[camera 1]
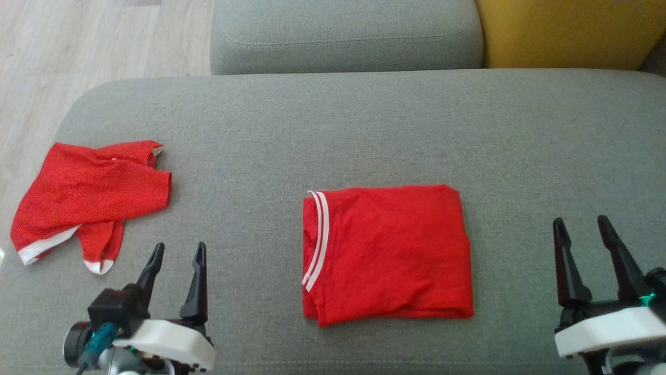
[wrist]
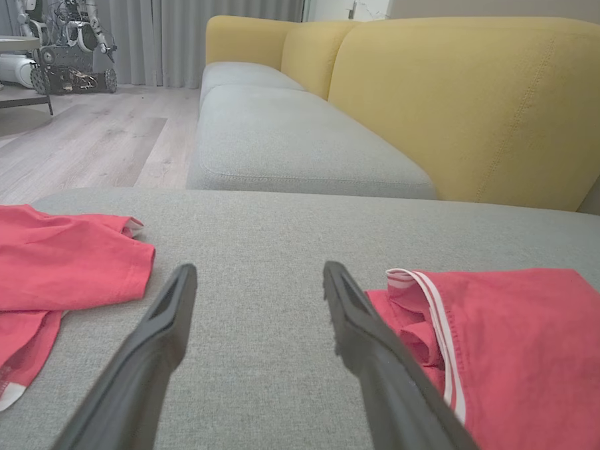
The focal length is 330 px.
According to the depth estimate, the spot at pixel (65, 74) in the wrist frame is 2.53 metres from the camera.
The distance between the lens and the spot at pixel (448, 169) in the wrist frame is 0.82 metres.
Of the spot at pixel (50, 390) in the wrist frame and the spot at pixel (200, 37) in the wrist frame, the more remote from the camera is the spot at pixel (200, 37) in the wrist frame.
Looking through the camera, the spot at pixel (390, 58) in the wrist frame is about 1.11 metres away.
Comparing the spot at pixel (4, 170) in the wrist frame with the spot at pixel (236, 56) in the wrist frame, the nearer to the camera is the spot at pixel (4, 170) in the wrist frame.
